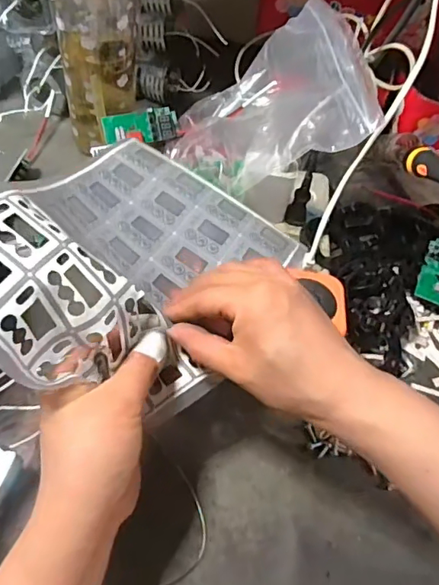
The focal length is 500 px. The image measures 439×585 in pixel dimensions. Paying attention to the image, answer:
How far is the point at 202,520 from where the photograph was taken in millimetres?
348

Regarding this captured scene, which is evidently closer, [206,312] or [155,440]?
[206,312]

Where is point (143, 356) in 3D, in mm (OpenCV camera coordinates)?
(-44, 36, 294)

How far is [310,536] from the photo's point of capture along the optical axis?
352mm

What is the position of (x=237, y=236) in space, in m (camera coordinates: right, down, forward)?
(0.014, -0.045, 0.395)

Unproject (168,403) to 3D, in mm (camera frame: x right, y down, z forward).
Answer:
(-32, 68, 321)

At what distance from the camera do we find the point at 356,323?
43.8cm

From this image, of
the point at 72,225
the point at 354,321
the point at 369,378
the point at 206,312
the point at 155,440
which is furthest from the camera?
the point at 354,321

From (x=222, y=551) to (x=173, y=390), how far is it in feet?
0.365

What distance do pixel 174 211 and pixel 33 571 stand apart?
0.820 feet

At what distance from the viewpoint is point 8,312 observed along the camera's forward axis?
24.0cm

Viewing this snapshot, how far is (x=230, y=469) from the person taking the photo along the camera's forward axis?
37.1 centimetres

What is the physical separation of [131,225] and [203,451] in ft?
0.567

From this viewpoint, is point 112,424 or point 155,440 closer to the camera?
point 112,424

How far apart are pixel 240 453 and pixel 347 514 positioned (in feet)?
0.268

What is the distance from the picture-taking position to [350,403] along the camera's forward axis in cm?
26.1

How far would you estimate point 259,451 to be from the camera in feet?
1.251

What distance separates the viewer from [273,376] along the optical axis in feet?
0.881

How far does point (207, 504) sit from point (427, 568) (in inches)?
5.69

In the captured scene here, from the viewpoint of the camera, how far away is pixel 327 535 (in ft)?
1.156

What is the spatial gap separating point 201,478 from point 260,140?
281 mm

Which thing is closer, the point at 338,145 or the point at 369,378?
the point at 369,378

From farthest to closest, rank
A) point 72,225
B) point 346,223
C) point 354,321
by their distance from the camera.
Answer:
point 346,223 → point 354,321 → point 72,225
